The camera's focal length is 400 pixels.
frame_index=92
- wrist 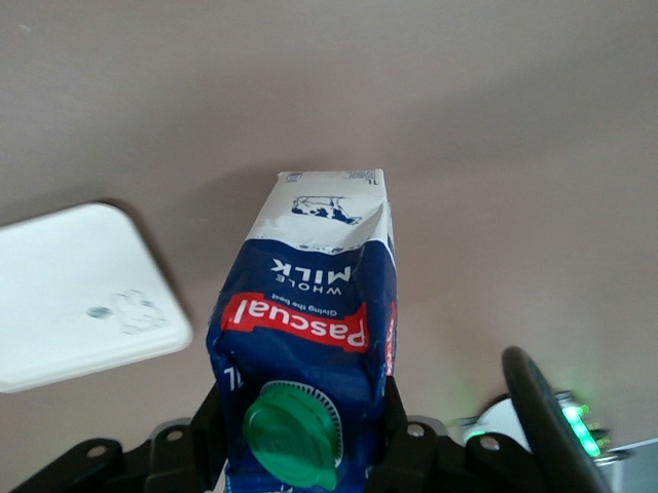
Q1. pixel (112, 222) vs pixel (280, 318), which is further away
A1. pixel (112, 222)

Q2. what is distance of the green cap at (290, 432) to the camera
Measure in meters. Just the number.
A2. 0.116

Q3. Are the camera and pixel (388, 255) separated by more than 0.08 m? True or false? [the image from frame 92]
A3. true

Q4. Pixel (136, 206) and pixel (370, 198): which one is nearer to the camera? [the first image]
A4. pixel (370, 198)

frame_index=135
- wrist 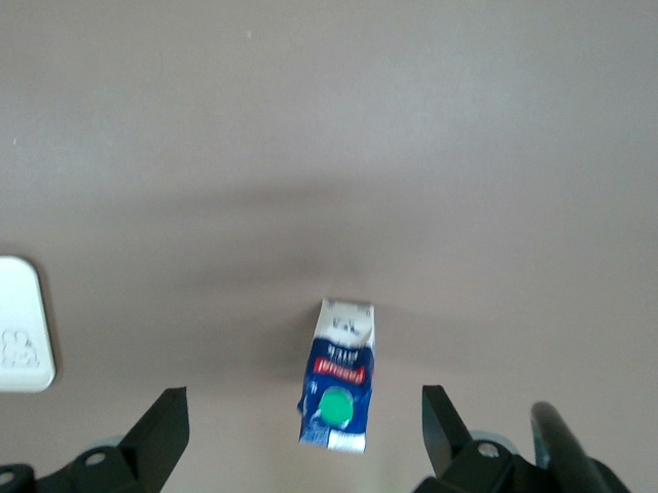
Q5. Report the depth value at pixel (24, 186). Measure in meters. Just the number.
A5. 0.562

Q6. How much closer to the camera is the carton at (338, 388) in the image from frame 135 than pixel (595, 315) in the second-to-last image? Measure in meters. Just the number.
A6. 0.167

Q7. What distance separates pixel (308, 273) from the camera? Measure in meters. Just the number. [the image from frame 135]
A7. 0.574

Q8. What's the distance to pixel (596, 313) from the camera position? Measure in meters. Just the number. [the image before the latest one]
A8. 0.568

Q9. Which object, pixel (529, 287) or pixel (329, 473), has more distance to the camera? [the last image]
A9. pixel (329, 473)

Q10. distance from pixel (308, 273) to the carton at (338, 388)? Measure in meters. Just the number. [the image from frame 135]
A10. 0.205

